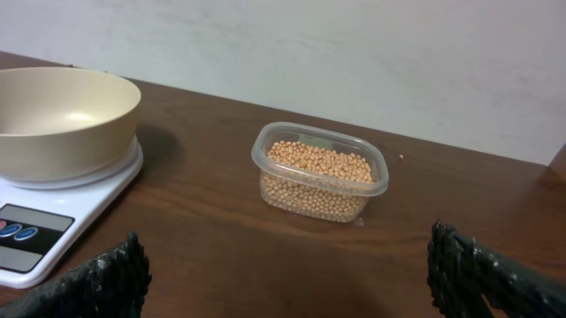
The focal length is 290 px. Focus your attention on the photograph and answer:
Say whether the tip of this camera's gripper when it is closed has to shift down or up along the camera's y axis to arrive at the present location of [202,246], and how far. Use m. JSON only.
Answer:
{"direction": "down", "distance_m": 0.055}

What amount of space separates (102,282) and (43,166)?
0.239 metres

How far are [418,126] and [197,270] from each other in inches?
21.08

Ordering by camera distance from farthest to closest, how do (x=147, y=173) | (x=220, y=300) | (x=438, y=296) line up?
(x=147, y=173), (x=220, y=300), (x=438, y=296)

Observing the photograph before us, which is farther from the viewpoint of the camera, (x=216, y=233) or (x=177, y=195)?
(x=177, y=195)

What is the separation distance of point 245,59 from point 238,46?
0.092ft

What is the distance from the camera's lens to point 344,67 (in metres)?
0.563

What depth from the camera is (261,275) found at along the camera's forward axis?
274 mm

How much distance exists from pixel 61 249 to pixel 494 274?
29.8 centimetres

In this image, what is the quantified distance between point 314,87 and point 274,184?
322mm

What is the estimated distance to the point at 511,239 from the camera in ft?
1.255

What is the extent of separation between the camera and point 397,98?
1.917 ft

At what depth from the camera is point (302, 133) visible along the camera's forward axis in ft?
1.292

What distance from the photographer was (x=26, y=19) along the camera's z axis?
0.573 meters

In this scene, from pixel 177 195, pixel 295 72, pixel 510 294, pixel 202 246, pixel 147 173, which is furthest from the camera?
pixel 295 72

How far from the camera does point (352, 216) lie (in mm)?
344

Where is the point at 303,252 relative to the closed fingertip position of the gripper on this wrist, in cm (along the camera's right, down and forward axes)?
(2.5, 6.6, 21.1)

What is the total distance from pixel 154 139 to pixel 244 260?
256 millimetres

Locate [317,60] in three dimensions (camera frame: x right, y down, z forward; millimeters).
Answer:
(74, -190, 561)

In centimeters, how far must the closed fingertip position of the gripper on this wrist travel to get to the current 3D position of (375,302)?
22.2

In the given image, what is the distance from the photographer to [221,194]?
0.358m

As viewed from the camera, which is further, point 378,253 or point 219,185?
point 219,185

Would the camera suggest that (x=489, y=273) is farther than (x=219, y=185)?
No

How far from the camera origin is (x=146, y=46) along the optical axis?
576 mm

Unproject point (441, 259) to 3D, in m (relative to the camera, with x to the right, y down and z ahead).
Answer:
(0.046, 0.029, 0.081)

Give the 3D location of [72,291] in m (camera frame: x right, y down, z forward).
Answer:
(-0.050, 0.032, 0.068)

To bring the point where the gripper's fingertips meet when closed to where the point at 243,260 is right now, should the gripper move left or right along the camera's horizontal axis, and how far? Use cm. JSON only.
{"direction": "left", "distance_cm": 3.6}
